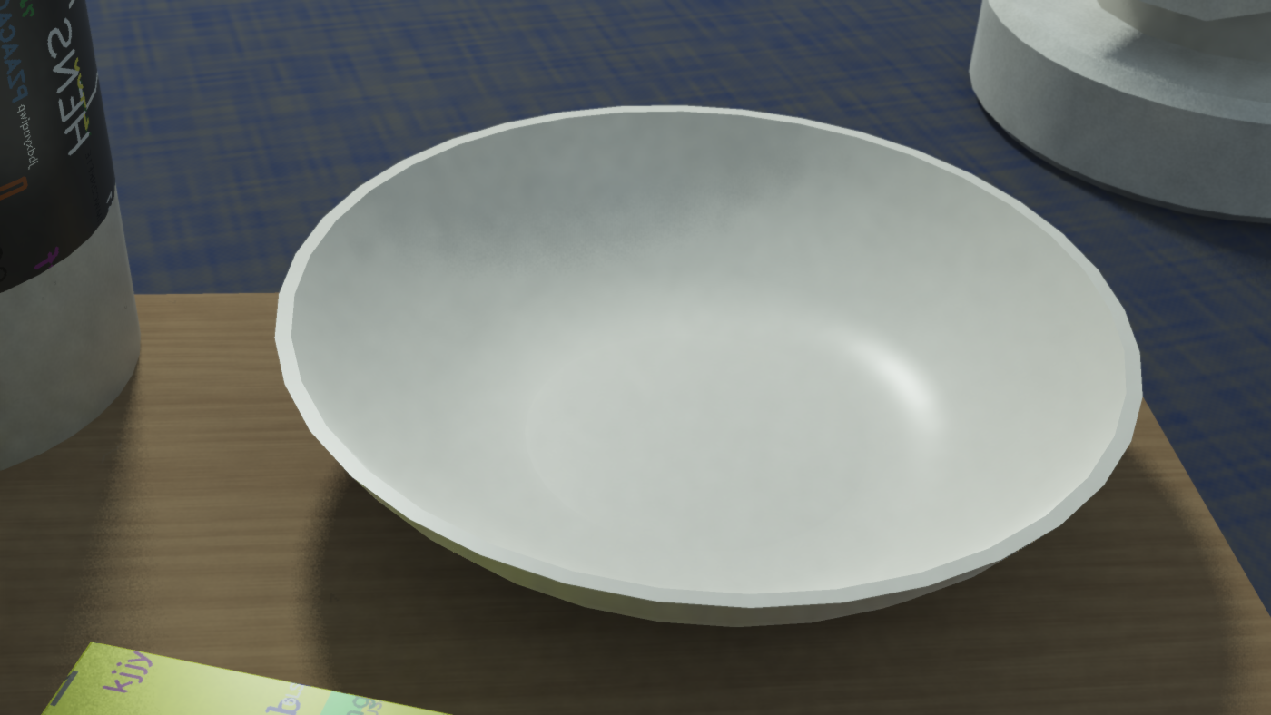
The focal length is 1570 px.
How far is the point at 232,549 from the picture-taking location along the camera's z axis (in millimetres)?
302

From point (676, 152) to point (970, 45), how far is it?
0.552 ft

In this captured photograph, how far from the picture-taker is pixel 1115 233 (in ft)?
1.358

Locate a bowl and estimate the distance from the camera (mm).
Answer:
[708, 362], 351 mm

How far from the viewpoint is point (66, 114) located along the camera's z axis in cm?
29.8

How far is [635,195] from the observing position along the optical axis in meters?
0.375

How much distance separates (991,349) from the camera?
0.338 meters

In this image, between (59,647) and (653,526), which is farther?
(653,526)

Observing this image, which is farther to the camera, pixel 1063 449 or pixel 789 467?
pixel 789 467

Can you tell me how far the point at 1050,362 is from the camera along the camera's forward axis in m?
0.324

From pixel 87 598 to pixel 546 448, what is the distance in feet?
0.305

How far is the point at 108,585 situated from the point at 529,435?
8.8 centimetres

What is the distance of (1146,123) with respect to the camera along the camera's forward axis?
41.2 centimetres

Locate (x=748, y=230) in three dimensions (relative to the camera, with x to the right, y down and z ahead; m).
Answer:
(0.027, -0.030, 0.374)

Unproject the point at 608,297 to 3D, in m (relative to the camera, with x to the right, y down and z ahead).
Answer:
(-0.006, -0.014, 0.366)

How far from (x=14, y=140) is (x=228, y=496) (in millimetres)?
79

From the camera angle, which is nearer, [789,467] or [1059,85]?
[789,467]

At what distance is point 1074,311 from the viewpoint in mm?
325
